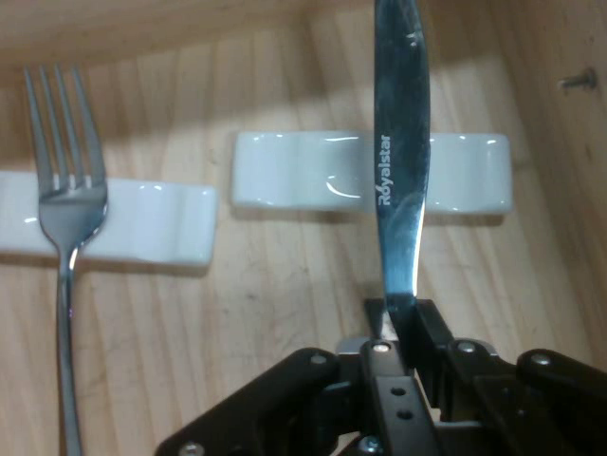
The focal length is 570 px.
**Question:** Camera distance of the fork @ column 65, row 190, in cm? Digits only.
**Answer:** 25.4

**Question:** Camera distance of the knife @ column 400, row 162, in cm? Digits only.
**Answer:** 17.8

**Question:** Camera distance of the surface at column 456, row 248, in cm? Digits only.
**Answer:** 24.7

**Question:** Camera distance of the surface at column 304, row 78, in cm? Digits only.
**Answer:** 26.4

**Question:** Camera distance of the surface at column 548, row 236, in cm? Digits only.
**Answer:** 24.6

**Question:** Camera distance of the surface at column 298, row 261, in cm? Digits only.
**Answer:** 24.8

